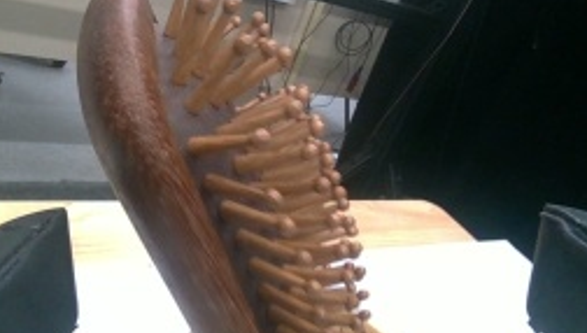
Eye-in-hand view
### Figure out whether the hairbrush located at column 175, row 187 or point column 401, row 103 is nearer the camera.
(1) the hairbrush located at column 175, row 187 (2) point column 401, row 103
1

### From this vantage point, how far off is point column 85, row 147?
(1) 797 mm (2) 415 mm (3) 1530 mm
3

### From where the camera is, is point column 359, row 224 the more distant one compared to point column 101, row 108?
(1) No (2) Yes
2

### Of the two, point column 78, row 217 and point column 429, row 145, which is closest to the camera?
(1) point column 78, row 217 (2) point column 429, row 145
1

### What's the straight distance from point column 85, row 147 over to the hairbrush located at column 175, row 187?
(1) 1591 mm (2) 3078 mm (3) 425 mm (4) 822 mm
1

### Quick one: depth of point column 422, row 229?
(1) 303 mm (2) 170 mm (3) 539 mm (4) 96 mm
3

